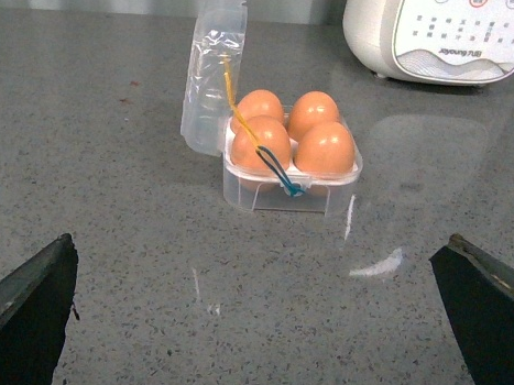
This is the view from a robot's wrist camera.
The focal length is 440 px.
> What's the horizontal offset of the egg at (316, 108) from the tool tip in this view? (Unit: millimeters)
right 69 mm
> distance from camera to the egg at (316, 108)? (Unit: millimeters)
340 mm
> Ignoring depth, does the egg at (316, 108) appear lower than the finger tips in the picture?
no
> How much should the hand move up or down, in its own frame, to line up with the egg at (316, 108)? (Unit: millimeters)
down 67 mm
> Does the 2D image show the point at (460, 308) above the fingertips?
no
